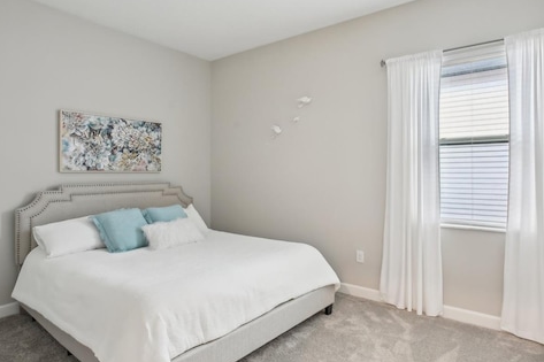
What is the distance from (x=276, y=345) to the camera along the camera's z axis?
2459 millimetres

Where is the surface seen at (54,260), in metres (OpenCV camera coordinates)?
(-1.62, 0.59, 2.51)

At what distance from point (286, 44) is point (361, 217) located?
2.07 metres

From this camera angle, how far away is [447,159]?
3043 millimetres

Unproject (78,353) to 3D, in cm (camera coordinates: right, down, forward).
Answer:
(-115, 103, 200)

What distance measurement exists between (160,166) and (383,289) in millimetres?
2704

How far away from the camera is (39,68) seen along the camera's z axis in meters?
3.03

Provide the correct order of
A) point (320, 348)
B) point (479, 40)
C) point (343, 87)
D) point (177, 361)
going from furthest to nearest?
point (343, 87) → point (479, 40) → point (320, 348) → point (177, 361)

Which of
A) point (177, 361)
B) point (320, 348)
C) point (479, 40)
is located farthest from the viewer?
point (479, 40)

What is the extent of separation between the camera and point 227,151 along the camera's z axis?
4.52 m

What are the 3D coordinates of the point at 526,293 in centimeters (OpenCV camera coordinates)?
(182, 81, 262)

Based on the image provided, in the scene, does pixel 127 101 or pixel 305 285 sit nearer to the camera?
pixel 305 285

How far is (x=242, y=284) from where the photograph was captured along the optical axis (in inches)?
87.1

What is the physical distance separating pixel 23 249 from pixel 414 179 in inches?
132

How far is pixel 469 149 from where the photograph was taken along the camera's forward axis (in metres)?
2.95

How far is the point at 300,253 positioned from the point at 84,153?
7.47ft

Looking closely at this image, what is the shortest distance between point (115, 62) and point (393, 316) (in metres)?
3.61

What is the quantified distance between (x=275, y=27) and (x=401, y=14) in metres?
1.20

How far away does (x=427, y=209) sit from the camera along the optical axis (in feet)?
9.89

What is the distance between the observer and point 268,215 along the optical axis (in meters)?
4.12

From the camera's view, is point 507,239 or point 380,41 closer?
point 507,239

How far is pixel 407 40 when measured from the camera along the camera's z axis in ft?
10.5

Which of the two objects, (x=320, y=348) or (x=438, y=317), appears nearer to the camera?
(x=320, y=348)
